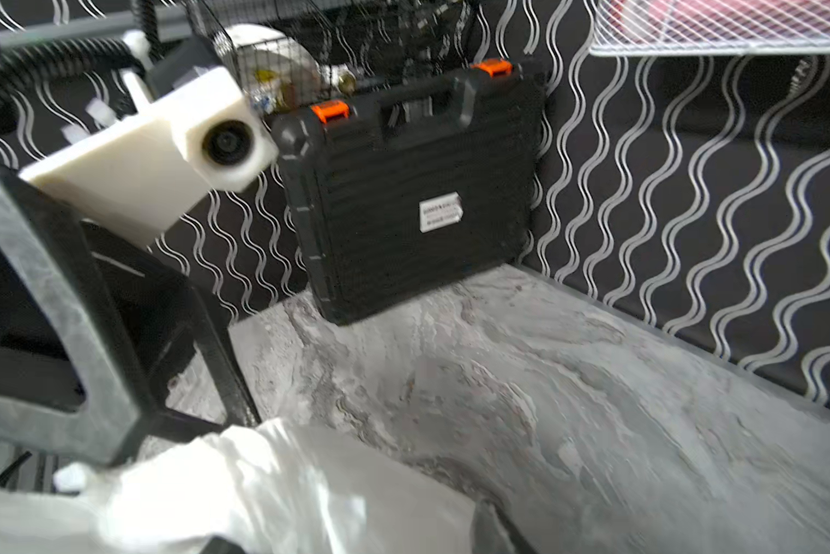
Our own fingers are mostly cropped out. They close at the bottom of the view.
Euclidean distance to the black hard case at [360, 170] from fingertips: 41.5 centimeters
